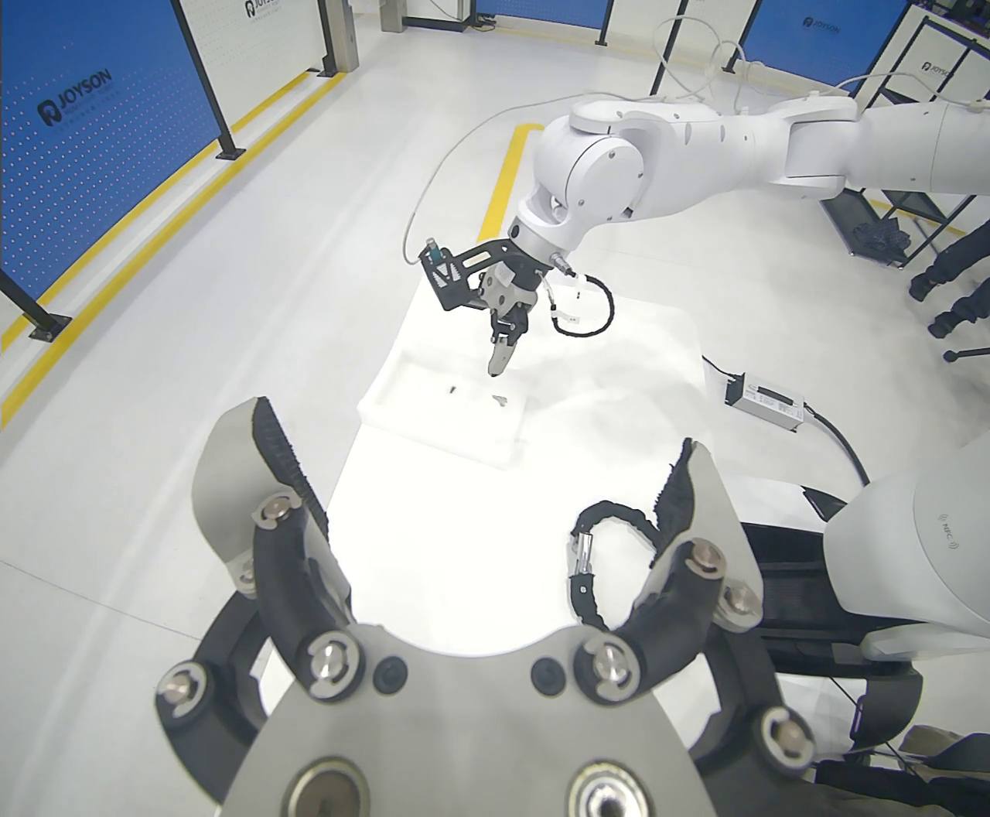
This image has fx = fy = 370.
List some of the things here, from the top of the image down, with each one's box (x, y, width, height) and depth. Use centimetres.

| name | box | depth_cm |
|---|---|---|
| white partition panel | [181, 0, 145, 125] | 211.2 |
| silver power adapter | [725, 373, 80, 58] | 136.7 |
| small metal part | [575, 532, 18, 42] | 50.4 |

